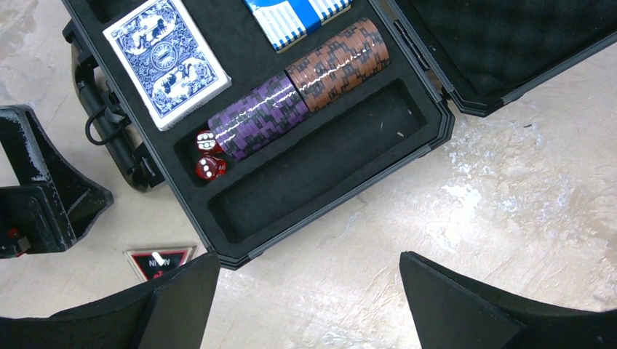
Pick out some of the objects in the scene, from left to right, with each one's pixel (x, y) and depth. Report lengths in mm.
1. blue and white box: [167, 59], 239 mm
2. red die: [206, 142], 247 mm
3. red die: [209, 168], 247 mm
4. purple poker chip stack: [271, 110], 220 mm
5. brown poker chip stack: [347, 59], 216 mm
6. black poker case: [482, 56], 217 mm

